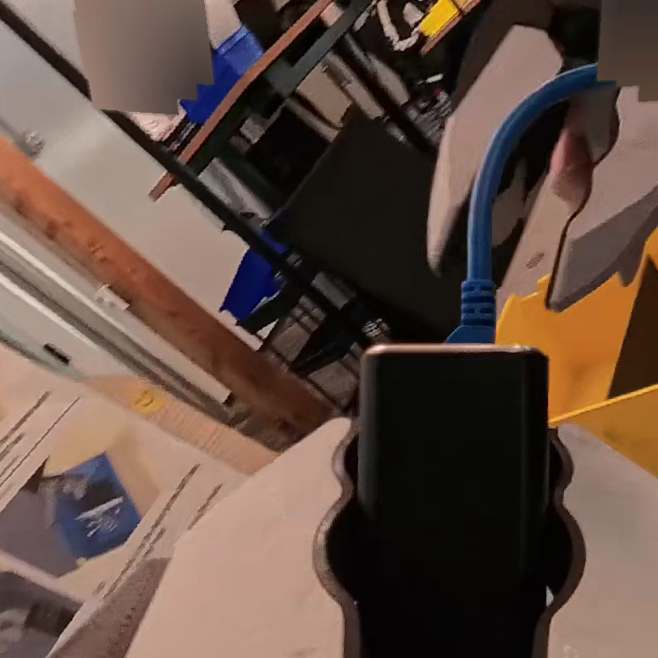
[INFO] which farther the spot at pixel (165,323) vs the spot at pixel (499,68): the spot at pixel (165,323)
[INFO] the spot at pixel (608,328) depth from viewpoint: 63 cm
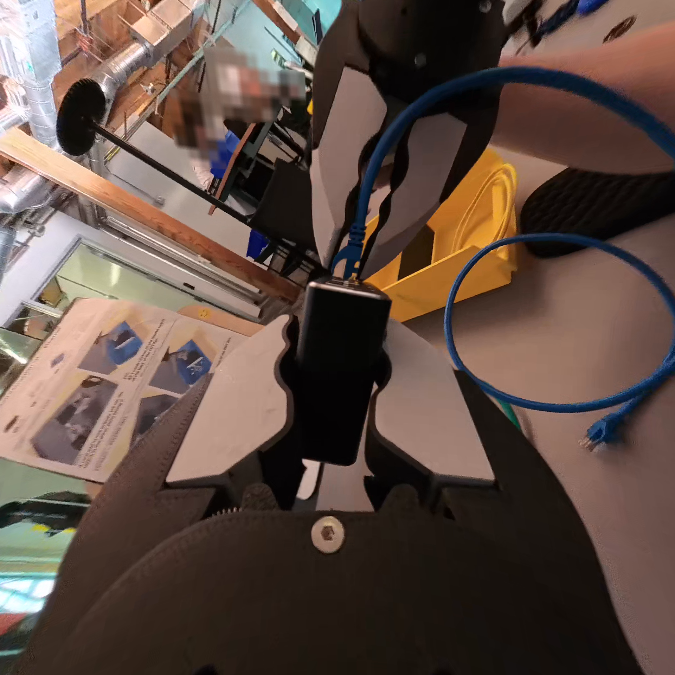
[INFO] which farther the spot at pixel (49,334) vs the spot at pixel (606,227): the spot at pixel (49,334)
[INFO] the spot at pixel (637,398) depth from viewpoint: 23 cm
